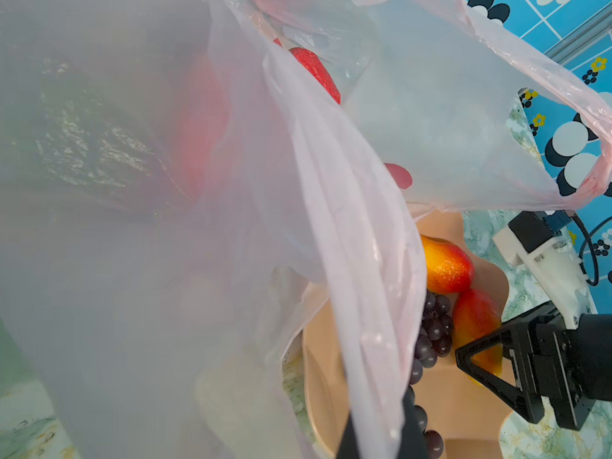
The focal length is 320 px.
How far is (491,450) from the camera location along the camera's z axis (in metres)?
0.279

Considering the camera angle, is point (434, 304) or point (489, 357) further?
point (434, 304)

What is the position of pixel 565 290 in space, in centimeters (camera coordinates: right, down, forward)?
(20.6, 4.8, 22.7)

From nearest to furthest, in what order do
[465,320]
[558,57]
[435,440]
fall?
1. [435,440]
2. [465,320]
3. [558,57]

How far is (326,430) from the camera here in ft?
0.712

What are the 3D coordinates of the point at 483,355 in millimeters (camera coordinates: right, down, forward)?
(161, 107, 279)

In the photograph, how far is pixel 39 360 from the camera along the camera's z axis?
228mm

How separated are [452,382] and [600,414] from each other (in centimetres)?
34.8

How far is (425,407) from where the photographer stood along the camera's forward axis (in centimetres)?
30.6

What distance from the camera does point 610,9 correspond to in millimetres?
517

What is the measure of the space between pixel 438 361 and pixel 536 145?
58.4cm

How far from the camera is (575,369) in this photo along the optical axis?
0.685 ft

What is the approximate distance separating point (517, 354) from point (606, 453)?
1.306 ft

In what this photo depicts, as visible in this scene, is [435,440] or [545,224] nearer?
[545,224]

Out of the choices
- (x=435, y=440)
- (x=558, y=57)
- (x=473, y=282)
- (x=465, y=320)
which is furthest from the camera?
(x=558, y=57)

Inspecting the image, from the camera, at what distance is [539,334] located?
8.51 inches

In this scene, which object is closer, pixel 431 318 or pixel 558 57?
pixel 431 318

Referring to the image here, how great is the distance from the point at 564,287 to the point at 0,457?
1.171 feet

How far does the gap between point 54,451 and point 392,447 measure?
8.94 inches

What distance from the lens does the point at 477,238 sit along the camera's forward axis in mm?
440

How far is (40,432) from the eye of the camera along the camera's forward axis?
0.736ft

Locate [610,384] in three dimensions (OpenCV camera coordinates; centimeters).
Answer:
(20.7, 10.1, 19.4)

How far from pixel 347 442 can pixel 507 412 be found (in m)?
0.317
